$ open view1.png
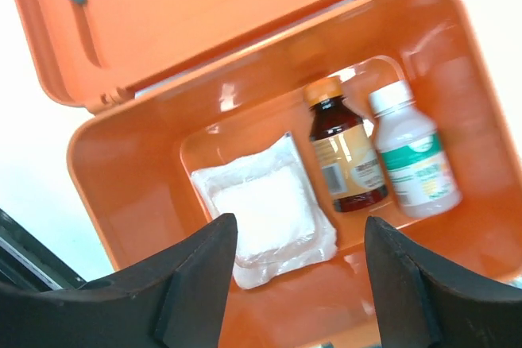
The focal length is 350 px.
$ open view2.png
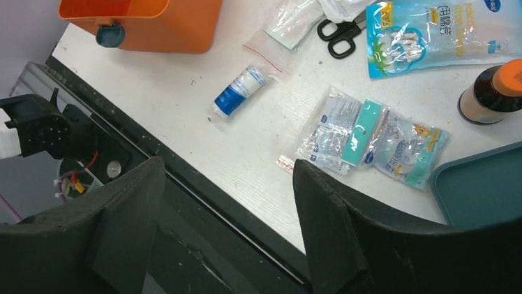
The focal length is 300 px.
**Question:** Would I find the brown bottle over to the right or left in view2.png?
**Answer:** right

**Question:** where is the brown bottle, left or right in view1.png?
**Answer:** right

